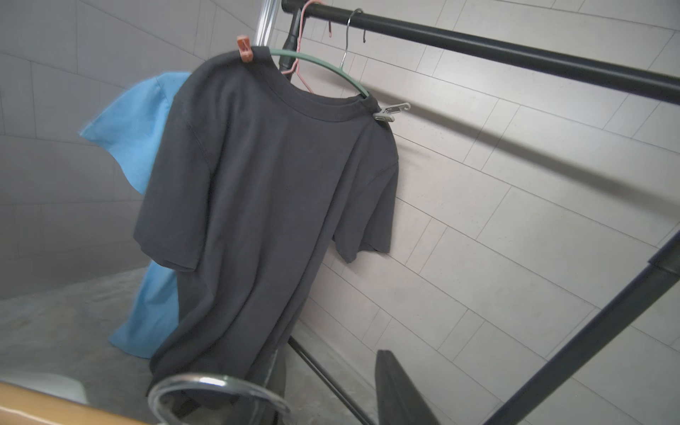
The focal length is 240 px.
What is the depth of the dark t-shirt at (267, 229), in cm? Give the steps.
Real span ≈ 50.8 cm
Edge pixels: (258, 47), (274, 349)
Apparent span = √((274 - 258)² + (349 - 47)²) = 302 px
Depth = focal length × real span / apparent span = 240 × 50.8 / 302 = 40.4 cm
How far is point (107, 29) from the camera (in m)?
0.47
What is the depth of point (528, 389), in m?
0.29
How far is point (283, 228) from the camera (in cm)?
45.4
